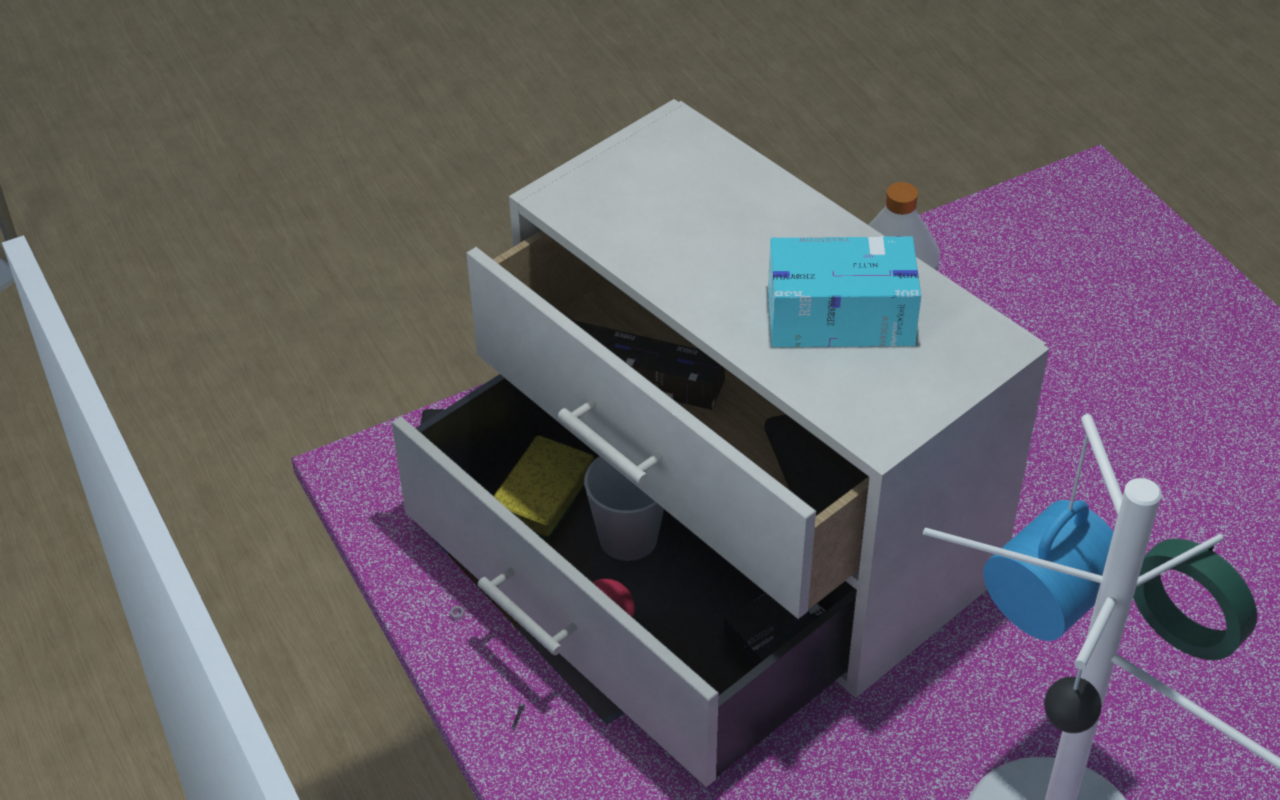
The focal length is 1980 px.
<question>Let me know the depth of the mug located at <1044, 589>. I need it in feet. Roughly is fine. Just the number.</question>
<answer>5</answer>
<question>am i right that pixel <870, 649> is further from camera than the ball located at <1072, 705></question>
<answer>yes</answer>
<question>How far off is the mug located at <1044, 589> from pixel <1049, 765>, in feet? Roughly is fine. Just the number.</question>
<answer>1</answer>
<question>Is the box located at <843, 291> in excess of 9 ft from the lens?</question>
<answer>no</answer>
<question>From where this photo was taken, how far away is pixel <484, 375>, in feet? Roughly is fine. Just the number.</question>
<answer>11</answer>
